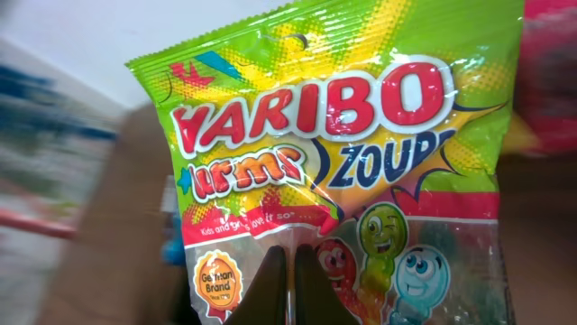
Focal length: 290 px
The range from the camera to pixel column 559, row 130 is 9.0 inches.
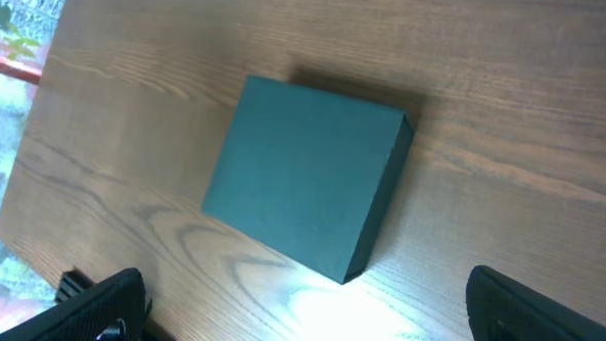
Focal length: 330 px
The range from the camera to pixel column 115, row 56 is 26.6 inches.
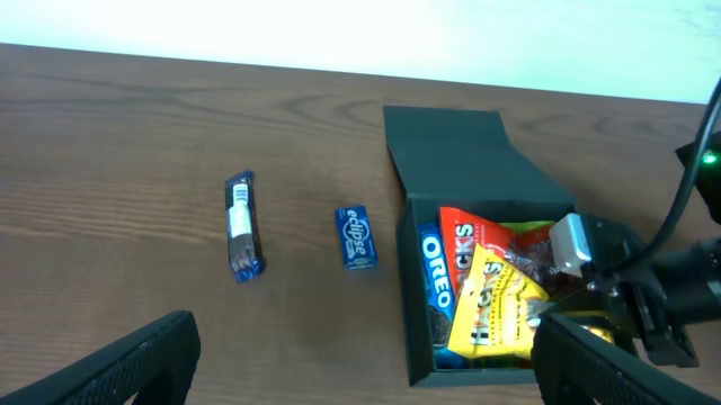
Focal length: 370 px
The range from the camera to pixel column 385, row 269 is 17.2 inches.
